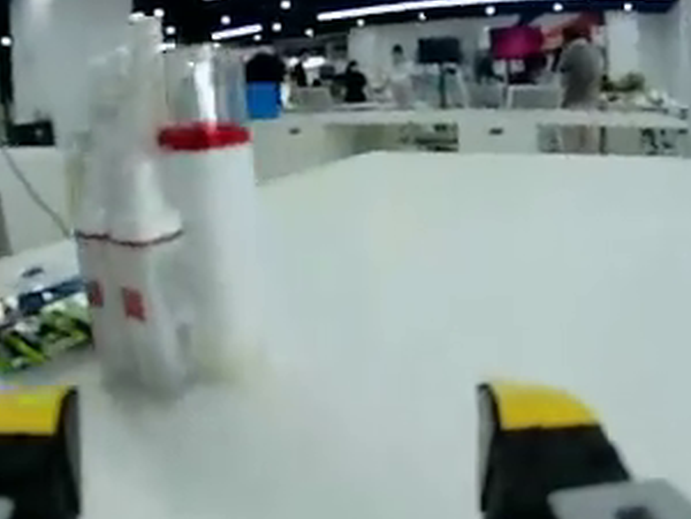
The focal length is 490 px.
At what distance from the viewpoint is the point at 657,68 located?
4.037 meters

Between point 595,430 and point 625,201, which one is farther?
point 625,201

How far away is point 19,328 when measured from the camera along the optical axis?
272 mm

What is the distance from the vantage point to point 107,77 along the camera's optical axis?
0.219 m

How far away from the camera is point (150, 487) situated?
164mm

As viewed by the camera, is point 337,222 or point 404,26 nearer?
point 337,222

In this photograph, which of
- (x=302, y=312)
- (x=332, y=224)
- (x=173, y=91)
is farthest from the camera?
(x=332, y=224)

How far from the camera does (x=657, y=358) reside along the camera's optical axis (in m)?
0.227

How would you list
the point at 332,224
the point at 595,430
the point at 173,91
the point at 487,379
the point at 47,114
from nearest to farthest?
the point at 595,430 → the point at 173,91 → the point at 487,379 → the point at 332,224 → the point at 47,114

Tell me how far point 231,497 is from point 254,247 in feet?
0.418

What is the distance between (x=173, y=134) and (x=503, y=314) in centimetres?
22.5

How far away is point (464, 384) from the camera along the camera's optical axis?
234 mm

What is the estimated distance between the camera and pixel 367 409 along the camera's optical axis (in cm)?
21.9

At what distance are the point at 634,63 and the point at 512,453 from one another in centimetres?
546.9

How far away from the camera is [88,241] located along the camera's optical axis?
0.212m

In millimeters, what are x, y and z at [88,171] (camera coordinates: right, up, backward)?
(-123, 40, -207)

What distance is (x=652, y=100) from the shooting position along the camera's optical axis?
130.76 inches

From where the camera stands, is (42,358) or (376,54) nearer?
(42,358)

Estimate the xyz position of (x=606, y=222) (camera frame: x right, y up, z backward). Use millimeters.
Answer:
(286, 29, -475)

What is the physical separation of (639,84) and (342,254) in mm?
4327

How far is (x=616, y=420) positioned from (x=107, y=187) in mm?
259

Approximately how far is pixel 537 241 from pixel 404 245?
0.420ft

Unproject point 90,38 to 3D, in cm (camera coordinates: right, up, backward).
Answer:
(-224.6, 192.8, -355.4)
